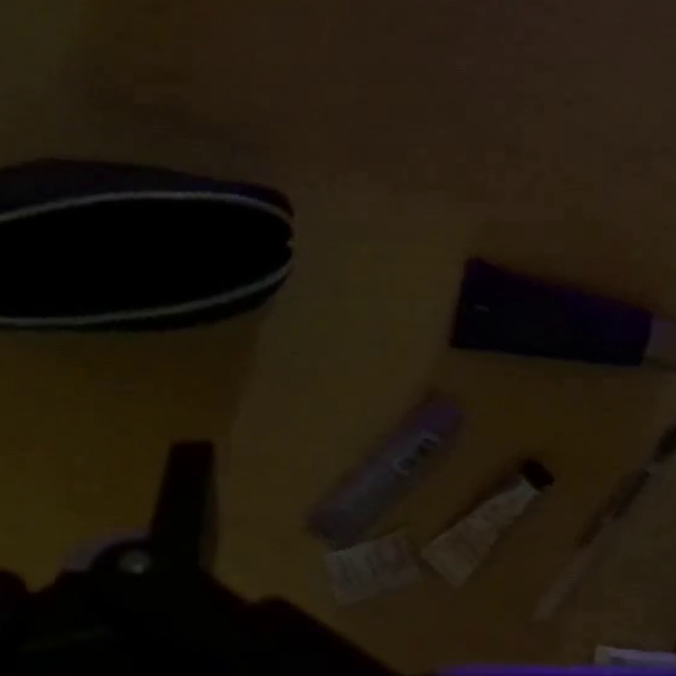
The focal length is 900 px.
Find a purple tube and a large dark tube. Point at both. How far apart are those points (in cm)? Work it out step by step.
Purple tube: pixel (386, 470), depth ≈ 48.2 cm
Large dark tube: pixel (551, 315), depth ≈ 46.0 cm
Difference across the image ≈ 11.5 cm
Depth difference = 48.2 − 46.0 = 2.2 cm
Straight-line distance = √(difference across the image² + depth difference²) = √(11.5² + 2.2²) = 11.7 cm
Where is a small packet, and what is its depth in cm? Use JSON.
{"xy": [369, 567], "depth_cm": 49.7}
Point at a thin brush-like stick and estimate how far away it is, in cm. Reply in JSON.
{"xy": [609, 514], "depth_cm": 50.2}
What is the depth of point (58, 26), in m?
0.41
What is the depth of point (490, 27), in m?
0.42
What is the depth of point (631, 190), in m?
0.45
